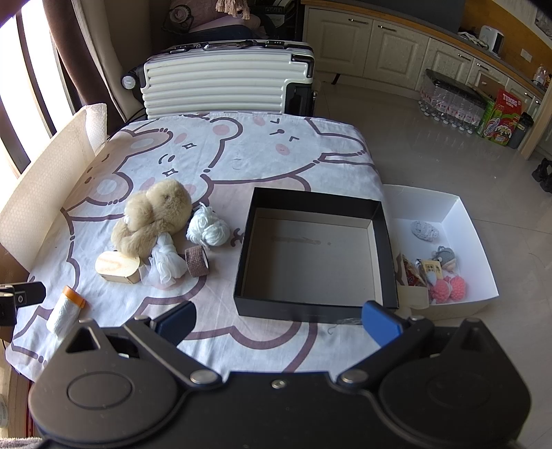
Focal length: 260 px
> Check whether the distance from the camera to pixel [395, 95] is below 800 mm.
Nope.
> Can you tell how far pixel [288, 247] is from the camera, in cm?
40.1 cm.
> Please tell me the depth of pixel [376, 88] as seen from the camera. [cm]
128.3 cm.
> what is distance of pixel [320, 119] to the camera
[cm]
63.6 cm.
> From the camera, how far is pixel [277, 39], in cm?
93.9 cm.
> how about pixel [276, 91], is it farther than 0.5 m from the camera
Yep.
